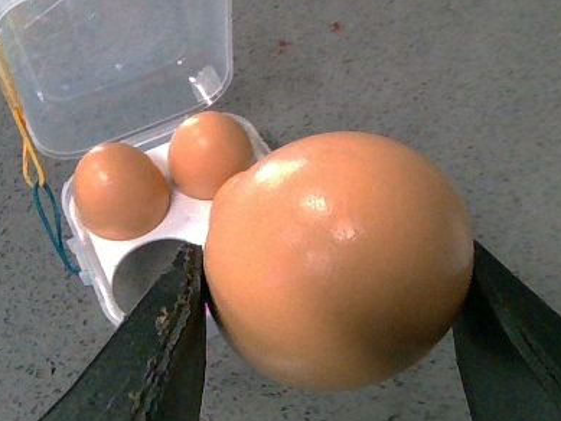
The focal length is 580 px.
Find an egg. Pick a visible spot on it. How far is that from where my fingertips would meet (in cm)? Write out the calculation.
Where the fingertips would meet: at (314, 261), depth ≈ 10.0 cm
Egg: at (341, 241), depth ≈ 8.0 cm
Ahead = object depth - fingertip depth = 8.0 - 10.0 = -2.0 cm
Right of the fingertips ≈ 0.2 cm
Down from the fingertips ≈ -0.7 cm
Straight-line distance = √(ahead² + right² + down²) = √((-2.0)² + 0.2² + (-0.7)²) = 2.1 cm
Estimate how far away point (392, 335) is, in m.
0.080
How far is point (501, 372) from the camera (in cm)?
7.6
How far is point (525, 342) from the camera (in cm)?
7.2
